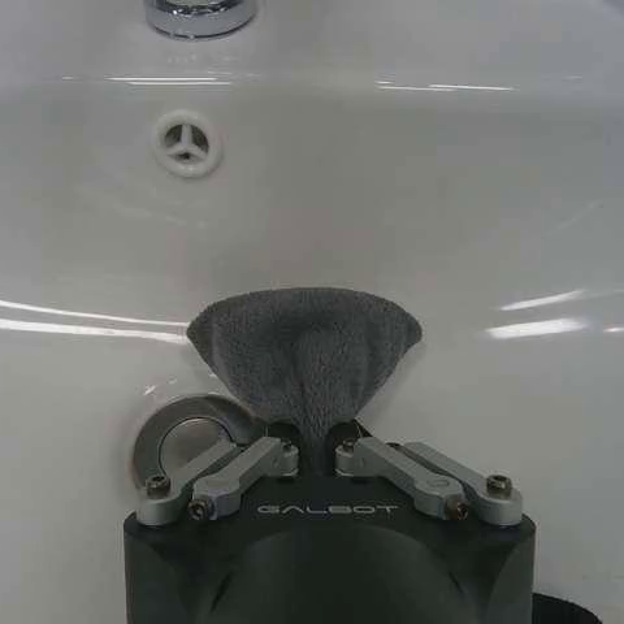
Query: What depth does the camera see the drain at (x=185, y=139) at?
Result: About 19.8cm.
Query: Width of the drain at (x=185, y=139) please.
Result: Something like 2.6cm.
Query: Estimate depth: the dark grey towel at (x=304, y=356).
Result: Somewhere near 18.2cm.
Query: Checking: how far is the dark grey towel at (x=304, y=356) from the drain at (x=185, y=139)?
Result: roughly 9.7cm
